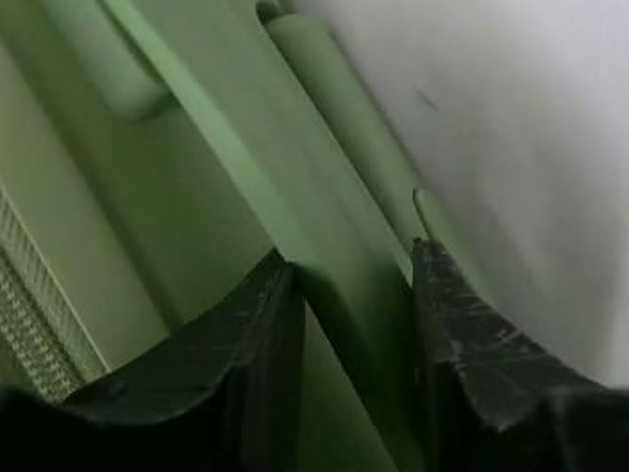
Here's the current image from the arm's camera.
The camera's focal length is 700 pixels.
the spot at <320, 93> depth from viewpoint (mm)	188
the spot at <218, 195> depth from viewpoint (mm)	144
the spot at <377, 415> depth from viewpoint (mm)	134
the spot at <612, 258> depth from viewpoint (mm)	180
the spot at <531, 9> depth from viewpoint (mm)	165
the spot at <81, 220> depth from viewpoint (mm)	128
